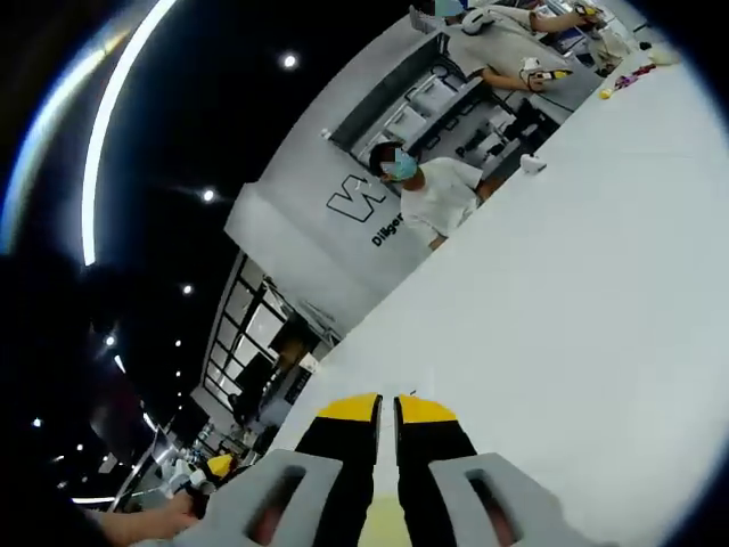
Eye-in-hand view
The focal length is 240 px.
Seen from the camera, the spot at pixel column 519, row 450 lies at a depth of 118 mm.
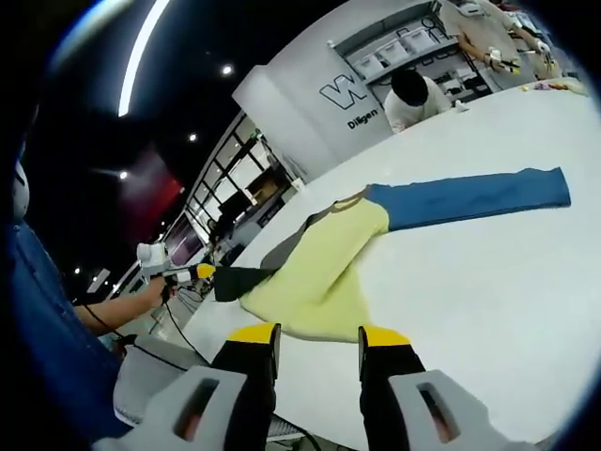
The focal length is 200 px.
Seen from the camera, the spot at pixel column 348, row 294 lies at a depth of 244 mm.
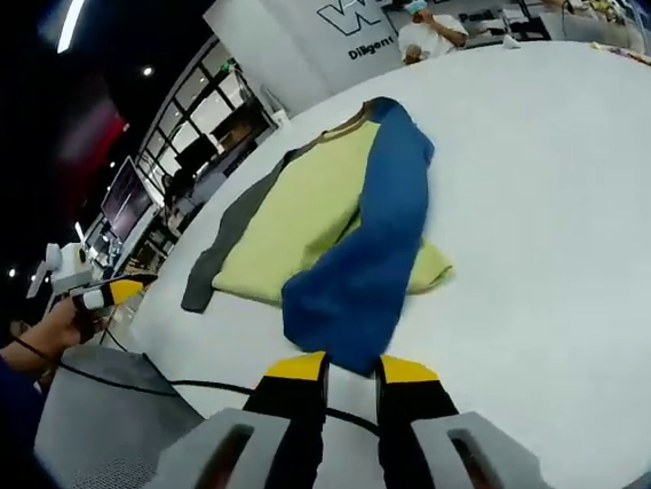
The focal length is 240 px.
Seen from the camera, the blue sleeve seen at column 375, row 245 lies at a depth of 157 mm.
